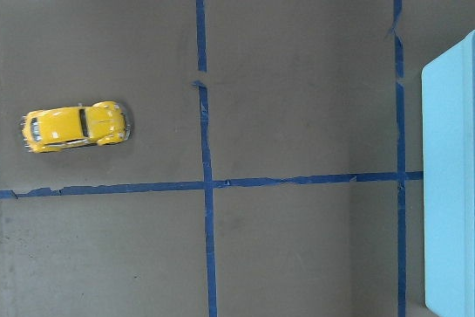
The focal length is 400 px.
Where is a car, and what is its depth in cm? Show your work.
Location: (72, 127)
Edges: (22, 133), (128, 120)
Size in the image = √((128 − 22)² + (133 − 120)²) = 107 px
Actual size ≈ 12.5 cm
Depth = focal length × actual size / size in the image = 400 × 12.5 / 107 = 46.7 cm
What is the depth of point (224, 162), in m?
0.489
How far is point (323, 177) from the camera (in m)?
0.493
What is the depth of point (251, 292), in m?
0.502
